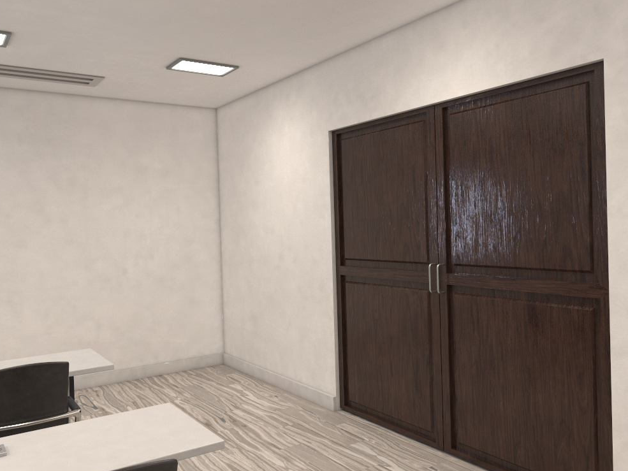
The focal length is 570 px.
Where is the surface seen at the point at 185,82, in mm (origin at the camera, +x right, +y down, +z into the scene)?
(-1203, -1430, 5281)

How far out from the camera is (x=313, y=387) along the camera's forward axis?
5022mm

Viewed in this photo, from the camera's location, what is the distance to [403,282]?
13.5ft

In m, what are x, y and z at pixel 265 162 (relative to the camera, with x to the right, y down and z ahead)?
(-0.48, -0.73, 5.59)

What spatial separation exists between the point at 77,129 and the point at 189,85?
4.08ft

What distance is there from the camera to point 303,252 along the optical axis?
5075 mm

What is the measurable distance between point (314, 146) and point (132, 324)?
9.10 ft

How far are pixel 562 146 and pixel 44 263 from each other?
4696mm

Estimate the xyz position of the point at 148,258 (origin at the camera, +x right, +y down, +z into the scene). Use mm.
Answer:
(-1768, 245, 6043)

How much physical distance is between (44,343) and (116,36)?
10.2ft

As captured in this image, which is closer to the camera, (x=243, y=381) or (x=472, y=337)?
(x=472, y=337)

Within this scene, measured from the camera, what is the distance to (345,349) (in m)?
4.71

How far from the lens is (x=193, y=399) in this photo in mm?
5168

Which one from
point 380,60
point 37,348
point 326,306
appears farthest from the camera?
point 37,348

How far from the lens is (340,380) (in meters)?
4.74

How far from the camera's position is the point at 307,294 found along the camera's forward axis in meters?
5.05

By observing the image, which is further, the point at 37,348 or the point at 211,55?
the point at 37,348

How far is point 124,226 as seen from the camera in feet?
19.4

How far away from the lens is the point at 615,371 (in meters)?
2.79

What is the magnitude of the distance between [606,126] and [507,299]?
3.71ft

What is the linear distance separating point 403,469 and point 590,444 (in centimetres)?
114

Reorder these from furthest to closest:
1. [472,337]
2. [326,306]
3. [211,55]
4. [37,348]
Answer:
[37,348], [326,306], [211,55], [472,337]

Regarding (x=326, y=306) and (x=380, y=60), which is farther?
(x=326, y=306)
